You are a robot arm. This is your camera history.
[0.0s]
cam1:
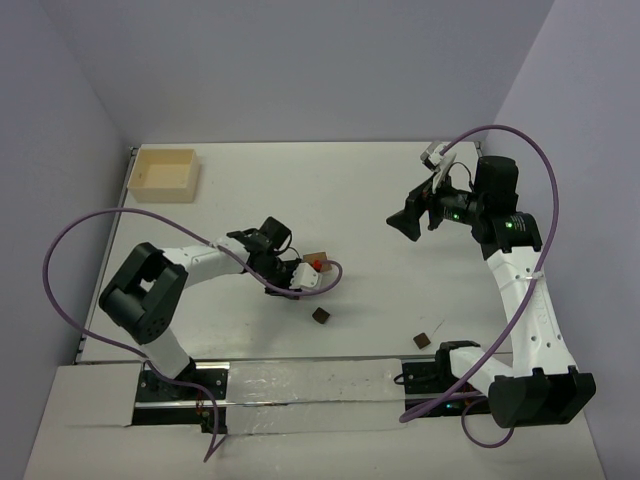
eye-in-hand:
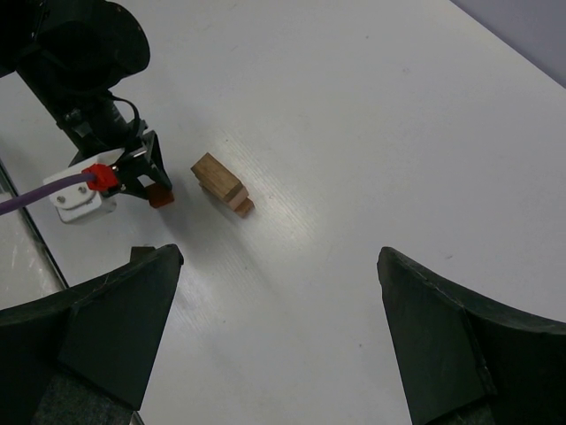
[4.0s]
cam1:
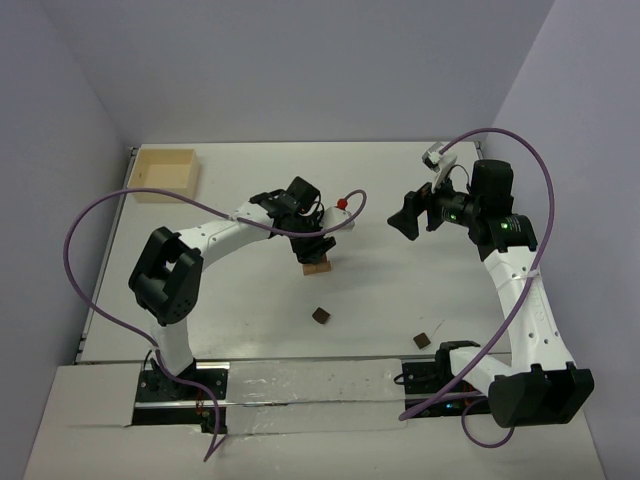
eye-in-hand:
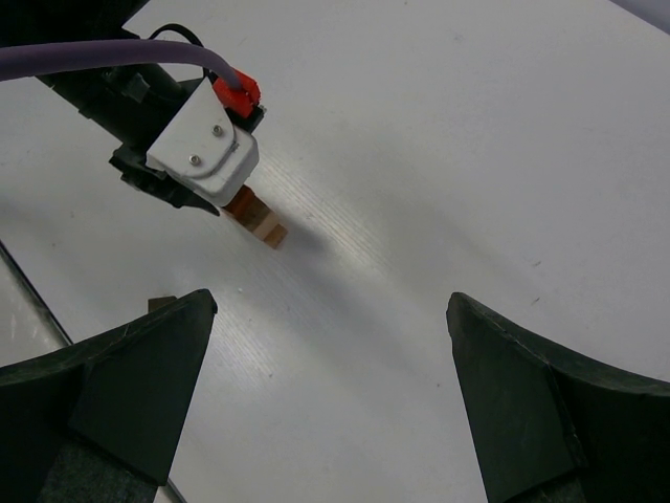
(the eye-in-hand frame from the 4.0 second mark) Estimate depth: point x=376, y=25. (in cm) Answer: Approximately 49.7 cm.
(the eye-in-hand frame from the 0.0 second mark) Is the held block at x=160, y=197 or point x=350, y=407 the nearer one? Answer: Point x=350, y=407.
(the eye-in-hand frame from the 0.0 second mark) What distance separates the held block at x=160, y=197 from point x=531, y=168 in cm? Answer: Approximately 48.7 cm.
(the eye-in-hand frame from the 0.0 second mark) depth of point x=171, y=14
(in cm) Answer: Approximately 57.5 cm.
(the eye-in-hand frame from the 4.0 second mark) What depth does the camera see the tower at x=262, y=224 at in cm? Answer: Approximately 40.4 cm.
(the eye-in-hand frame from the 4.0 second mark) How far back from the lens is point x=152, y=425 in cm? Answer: Approximately 10.5 cm.
